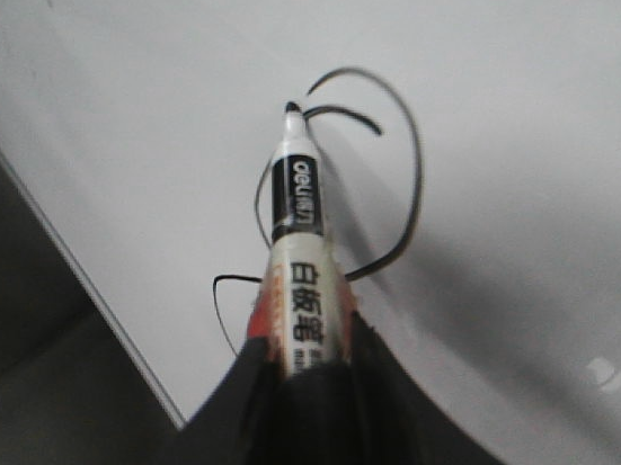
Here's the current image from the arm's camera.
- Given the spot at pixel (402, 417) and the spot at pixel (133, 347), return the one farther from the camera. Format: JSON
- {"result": "spot at pixel (133, 347)"}
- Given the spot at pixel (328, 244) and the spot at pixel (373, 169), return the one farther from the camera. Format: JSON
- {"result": "spot at pixel (373, 169)"}
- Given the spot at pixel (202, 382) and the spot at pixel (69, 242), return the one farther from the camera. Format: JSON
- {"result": "spot at pixel (69, 242)"}
